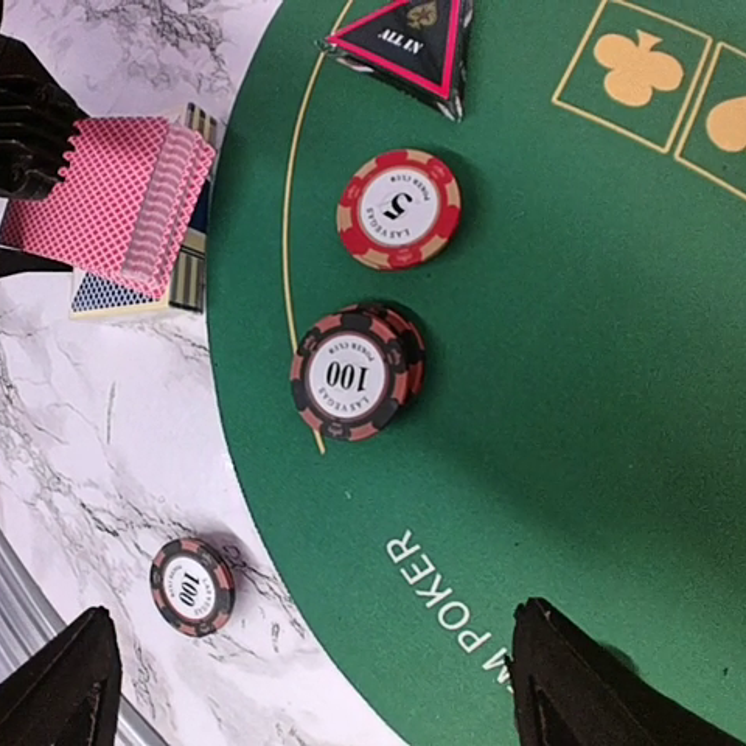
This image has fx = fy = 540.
<question>What move in the gripper's own frame would carry the fingertips to the black triangular all-in marker? (Unit: cm)</question>
<answer>3.5cm to the right, 12.1cm up, 14.1cm forward</answer>
<question>Estimate how far the chip seen at (403, 201) sits to the left or right of the gripper tips. (Unit: cm)</question>
<answer>2.8cm to the right</answer>
<question>The chip seen at (403, 201): still ahead of the fingertips after they advance 5cm in the direction they face? Reply YES or NO.</question>
<answer>YES</answer>
<question>To have my jaws aim straight at the chip seen at (403, 201), which way in my camera view: up or down?</question>
<answer>up</answer>
